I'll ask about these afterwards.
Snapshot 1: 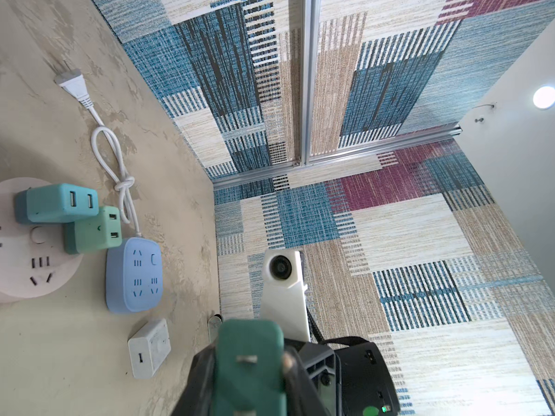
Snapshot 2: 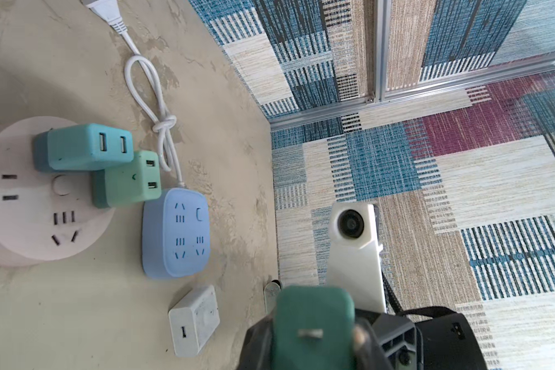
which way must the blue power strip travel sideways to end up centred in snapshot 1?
right
